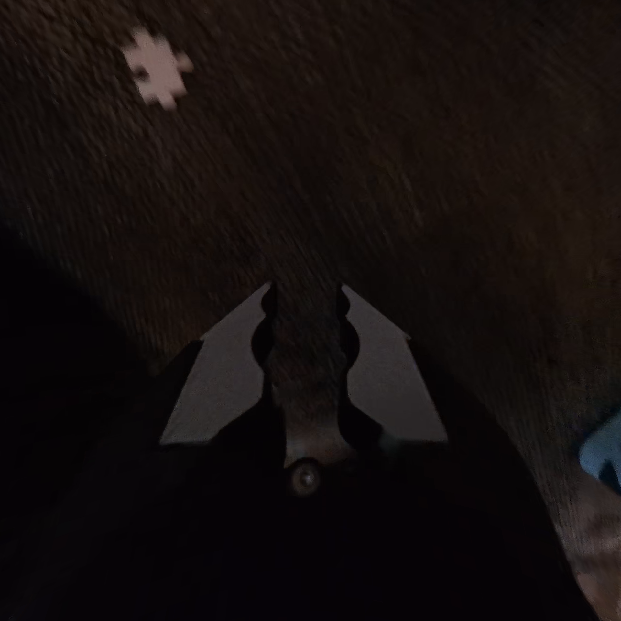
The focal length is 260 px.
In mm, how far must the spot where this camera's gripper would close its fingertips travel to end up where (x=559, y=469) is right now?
483

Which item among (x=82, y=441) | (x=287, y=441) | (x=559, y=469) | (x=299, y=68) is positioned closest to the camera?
(x=299, y=68)

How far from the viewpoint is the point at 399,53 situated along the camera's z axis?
17.8 centimetres

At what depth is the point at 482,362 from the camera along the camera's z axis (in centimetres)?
28.3

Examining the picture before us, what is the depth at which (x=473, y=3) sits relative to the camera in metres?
0.171

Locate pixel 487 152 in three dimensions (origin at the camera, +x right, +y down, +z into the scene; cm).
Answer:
(13.9, -12.4, 20.4)

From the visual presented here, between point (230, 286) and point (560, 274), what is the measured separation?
1.013 ft

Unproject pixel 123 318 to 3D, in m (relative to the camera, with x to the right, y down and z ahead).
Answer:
(-0.178, 0.007, 0.248)

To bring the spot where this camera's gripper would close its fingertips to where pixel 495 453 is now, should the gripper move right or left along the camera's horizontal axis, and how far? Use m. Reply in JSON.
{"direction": "right", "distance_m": 0.042}

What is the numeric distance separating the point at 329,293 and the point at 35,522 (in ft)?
0.846

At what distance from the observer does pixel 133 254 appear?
226 millimetres

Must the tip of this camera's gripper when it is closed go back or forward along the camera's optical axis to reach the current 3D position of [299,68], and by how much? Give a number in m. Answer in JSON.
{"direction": "forward", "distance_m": 0.019}

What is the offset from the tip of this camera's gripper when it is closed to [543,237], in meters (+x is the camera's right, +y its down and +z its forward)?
(0.206, -0.050, 0.078)

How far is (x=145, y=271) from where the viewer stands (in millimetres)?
231

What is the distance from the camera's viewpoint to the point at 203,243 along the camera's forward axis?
0.225 metres

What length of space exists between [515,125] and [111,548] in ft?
1.004

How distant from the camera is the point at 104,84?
0.179m

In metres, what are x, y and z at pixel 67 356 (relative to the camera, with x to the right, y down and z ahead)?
(-0.190, 0.036, 0.203)

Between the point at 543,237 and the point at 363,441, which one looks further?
the point at 543,237

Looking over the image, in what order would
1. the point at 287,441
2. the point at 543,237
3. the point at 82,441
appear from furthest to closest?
the point at 287,441
the point at 543,237
the point at 82,441

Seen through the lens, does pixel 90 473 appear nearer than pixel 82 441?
Yes

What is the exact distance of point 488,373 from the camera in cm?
29.0

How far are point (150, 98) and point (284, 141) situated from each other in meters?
0.098

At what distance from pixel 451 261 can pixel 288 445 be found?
0.271 metres

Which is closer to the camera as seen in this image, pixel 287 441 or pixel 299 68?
pixel 299 68

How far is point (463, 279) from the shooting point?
239mm

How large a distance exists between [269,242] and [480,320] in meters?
0.220
